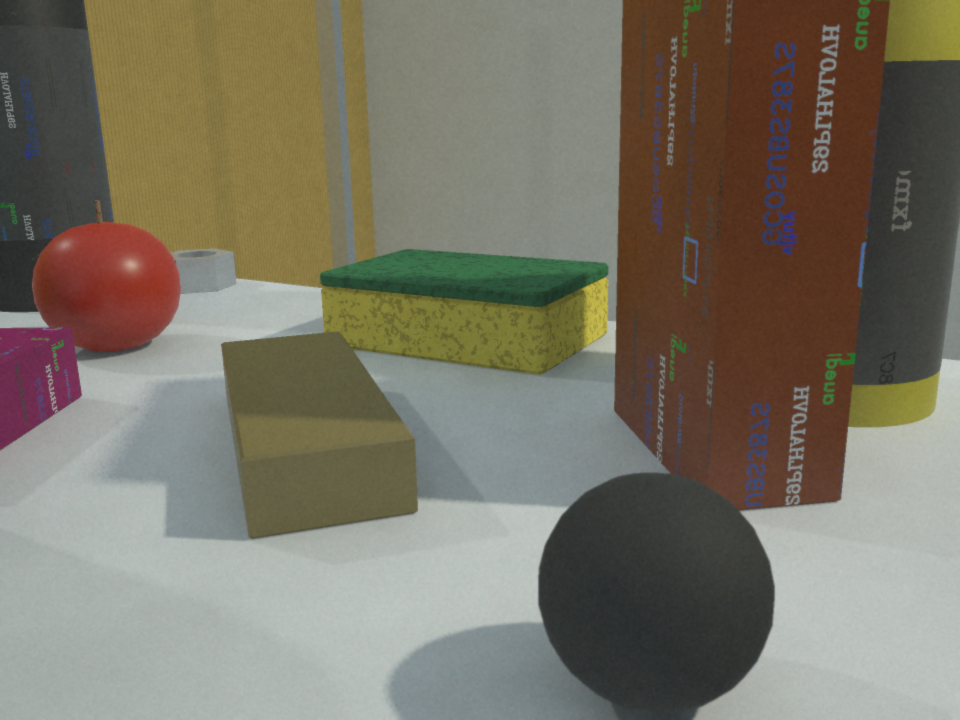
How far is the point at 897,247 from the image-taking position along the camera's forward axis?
0.286 m

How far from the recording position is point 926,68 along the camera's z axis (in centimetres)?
27.1

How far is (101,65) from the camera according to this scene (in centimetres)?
332.9

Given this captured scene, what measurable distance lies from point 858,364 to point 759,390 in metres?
0.081

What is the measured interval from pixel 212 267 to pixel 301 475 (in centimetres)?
33.9

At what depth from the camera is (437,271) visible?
40.6 cm

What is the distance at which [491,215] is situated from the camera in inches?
168.04

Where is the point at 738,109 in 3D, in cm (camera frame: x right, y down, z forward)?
(6.1, -5.9, 21.4)

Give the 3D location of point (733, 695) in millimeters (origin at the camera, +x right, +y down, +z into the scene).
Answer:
(48, 63, 170)

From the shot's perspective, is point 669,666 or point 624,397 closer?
point 669,666

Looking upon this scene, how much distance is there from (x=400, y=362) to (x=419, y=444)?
0.098m

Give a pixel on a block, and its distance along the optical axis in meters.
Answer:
[314,436], 0.242 meters

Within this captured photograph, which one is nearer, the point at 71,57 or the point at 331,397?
the point at 331,397

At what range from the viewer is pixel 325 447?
23.5cm

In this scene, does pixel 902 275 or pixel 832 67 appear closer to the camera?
pixel 832 67

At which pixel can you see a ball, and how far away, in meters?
(656, 592), 0.146 meters

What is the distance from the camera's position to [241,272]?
13.167ft

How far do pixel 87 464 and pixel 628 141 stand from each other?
20.0 centimetres

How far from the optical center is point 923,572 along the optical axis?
0.695ft
